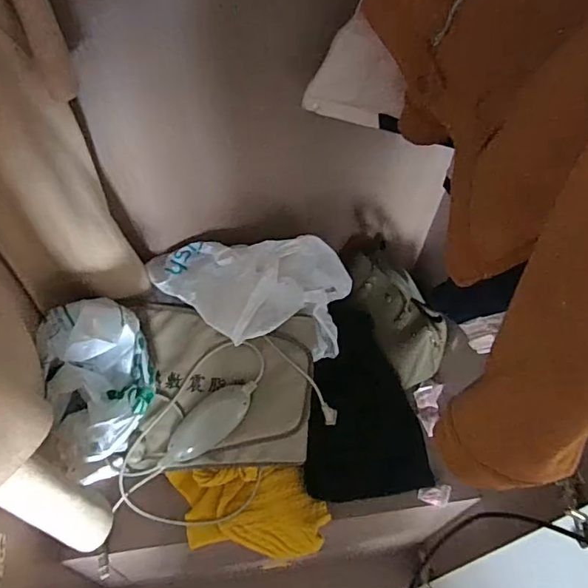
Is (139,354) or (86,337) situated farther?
(139,354)

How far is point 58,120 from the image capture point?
59.9 cm

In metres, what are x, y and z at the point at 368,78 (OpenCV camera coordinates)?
(0.098, -0.284, 0.653)

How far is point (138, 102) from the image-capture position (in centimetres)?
71.2

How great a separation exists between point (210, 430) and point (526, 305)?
591mm

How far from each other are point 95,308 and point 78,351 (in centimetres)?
7.4

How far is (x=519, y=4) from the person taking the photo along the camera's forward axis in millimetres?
385

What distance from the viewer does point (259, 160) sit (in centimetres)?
84.2

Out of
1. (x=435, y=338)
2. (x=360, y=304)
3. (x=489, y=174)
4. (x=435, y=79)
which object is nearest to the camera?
(x=489, y=174)

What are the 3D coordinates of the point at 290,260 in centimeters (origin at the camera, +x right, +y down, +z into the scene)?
(-0.6, -5.5, 81.3)

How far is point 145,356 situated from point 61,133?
0.35m

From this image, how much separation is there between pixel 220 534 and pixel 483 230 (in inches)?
25.34

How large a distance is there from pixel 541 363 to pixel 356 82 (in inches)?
18.31

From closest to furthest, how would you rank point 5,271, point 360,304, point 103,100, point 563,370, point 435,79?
point 563,370, point 435,79, point 5,271, point 103,100, point 360,304

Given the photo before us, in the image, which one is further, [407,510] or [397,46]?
[407,510]

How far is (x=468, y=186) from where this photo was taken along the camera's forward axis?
0.42 m

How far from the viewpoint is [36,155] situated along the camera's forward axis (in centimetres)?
58.8

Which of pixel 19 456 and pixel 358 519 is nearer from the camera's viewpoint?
pixel 19 456

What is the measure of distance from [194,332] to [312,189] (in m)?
0.33

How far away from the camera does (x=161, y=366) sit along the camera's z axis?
83.1cm

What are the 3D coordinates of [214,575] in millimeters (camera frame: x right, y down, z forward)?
(-166, 589, 1039)

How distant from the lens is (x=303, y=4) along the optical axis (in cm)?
66.7

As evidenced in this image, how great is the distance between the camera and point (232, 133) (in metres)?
0.80
